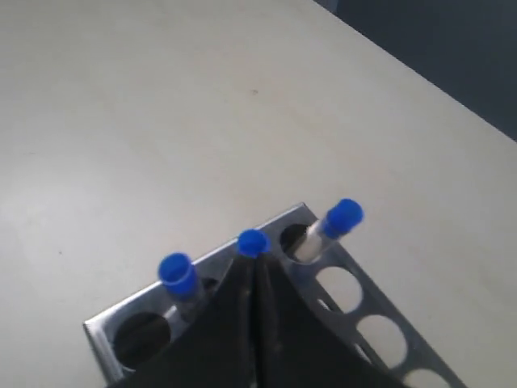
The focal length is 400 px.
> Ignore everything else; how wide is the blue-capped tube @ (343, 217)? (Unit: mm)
11 mm
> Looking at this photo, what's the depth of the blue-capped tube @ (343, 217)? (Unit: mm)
162 mm
